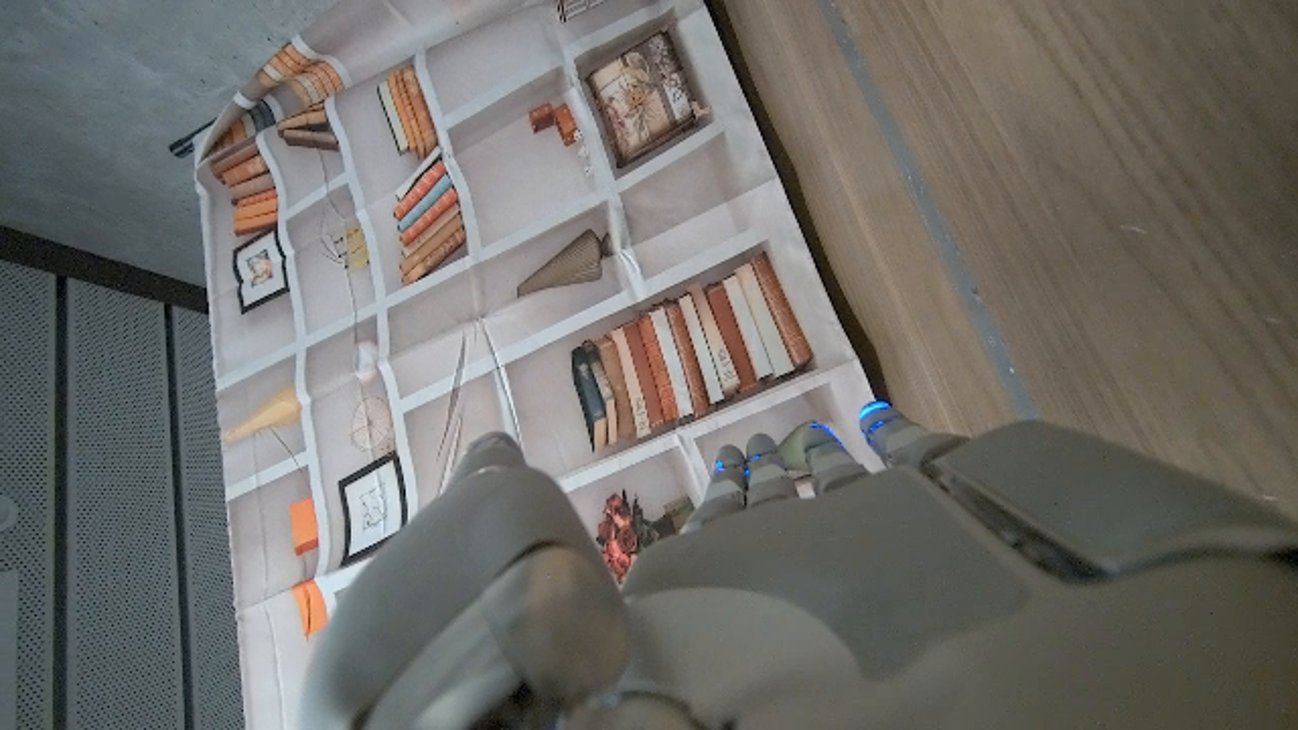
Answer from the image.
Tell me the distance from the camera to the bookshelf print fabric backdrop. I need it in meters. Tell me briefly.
Roughly 0.647m from the viewpoint.
